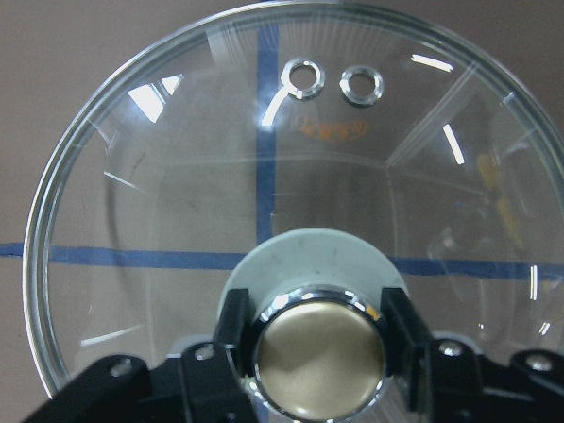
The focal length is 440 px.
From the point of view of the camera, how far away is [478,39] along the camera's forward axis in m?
0.230

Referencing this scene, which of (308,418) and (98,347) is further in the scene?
(98,347)

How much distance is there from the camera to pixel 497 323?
0.265 metres

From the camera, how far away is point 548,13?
0.225m

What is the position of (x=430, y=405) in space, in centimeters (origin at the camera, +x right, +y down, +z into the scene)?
(2.8, 3.7, 8.4)

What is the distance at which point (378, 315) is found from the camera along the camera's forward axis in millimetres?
133

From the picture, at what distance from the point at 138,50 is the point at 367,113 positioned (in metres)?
0.128

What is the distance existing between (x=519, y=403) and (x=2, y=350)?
30.0cm

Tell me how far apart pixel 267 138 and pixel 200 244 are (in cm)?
7.4

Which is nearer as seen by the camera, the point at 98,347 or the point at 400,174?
the point at 400,174

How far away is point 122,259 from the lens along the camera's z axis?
267 mm

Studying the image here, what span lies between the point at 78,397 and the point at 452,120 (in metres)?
0.217

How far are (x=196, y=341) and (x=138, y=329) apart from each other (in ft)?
0.593

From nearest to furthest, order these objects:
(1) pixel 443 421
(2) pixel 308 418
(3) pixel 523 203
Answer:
(1) pixel 443 421 → (2) pixel 308 418 → (3) pixel 523 203

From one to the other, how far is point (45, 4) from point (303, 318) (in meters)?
0.219

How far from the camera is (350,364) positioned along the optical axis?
0.131 meters

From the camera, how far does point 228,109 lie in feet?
0.797

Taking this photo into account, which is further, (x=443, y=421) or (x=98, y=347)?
(x=98, y=347)

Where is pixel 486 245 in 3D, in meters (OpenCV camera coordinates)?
(0.117, 0.019, 0.254)

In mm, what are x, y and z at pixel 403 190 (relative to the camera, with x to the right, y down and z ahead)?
(69, -12, 250)

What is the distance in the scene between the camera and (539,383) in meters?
0.096

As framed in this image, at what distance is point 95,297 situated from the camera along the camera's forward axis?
0.898ft

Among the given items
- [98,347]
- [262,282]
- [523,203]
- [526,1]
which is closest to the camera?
[262,282]
